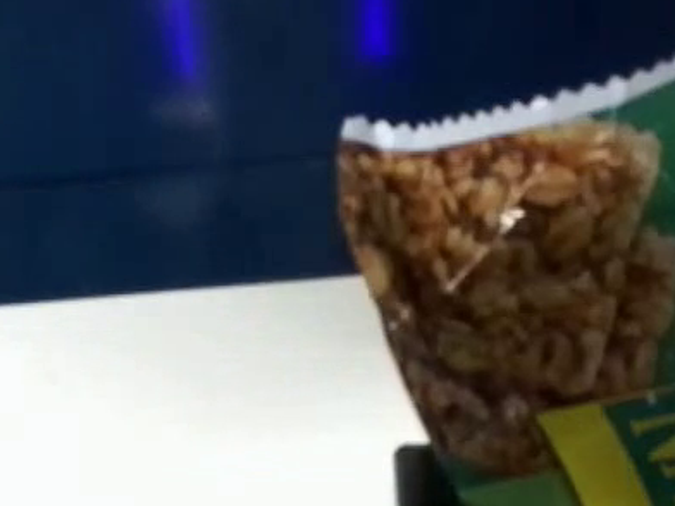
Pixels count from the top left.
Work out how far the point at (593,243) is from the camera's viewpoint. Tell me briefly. The estimated depth of the point at (593,243) from the camera is 14.1 centimeters.
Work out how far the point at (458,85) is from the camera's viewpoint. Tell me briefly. The estimated depth of the point at (458,85) from the camera is 20.2 centimeters.
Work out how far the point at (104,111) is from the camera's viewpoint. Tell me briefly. The estimated depth of the point at (104,111) from the camera is 20.6 centimeters.
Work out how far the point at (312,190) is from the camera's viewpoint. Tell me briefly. The estimated depth of the point at (312,190) from the camera is 19.6 centimeters.
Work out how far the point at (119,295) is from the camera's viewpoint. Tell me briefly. The estimated depth of the point at (119,295) from the camera is 19.0 centimeters.
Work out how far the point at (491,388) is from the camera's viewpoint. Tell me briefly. The estimated depth of the point at (491,388) from the camera is 14.5 centimeters.
